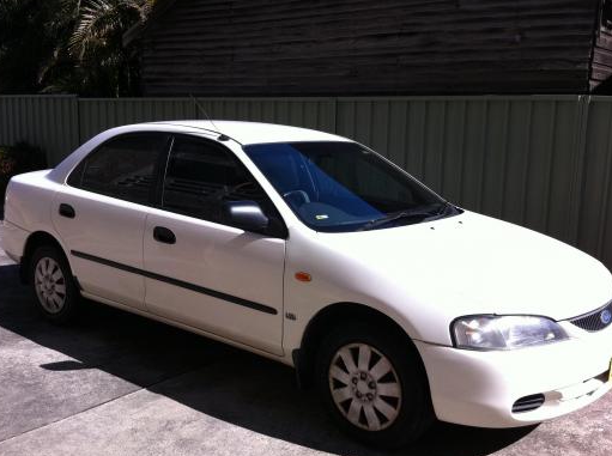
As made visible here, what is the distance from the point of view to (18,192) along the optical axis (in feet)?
18.7

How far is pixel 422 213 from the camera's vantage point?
4.49m

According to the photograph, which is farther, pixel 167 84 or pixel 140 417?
pixel 167 84

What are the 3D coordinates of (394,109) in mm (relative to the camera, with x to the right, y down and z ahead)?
(978, -1310, 7858)

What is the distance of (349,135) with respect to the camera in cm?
827

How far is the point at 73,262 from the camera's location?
524cm

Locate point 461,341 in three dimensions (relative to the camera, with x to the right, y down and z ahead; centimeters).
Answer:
(73, 54, 335)

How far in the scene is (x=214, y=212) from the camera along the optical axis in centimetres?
437

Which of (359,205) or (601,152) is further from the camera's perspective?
(601,152)

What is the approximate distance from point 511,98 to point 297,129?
9.47 feet

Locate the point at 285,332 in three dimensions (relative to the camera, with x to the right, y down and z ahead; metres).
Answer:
(-0.11, 0.59, 3.96)

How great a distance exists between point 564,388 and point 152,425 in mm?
2206

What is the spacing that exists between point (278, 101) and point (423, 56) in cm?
201

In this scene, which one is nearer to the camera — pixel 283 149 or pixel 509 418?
pixel 509 418

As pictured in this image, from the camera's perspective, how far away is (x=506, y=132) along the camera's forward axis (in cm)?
710

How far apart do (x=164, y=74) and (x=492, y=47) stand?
6184mm

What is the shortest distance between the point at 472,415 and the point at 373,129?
510 centimetres

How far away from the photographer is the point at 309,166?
4.57 metres

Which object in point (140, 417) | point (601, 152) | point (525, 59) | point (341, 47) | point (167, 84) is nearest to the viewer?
point (140, 417)

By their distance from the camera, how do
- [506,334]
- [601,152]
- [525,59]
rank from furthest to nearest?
[525,59] → [601,152] → [506,334]

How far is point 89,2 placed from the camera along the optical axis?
13772 mm

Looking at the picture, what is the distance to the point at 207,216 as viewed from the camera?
14.4 ft

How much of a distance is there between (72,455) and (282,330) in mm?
1282
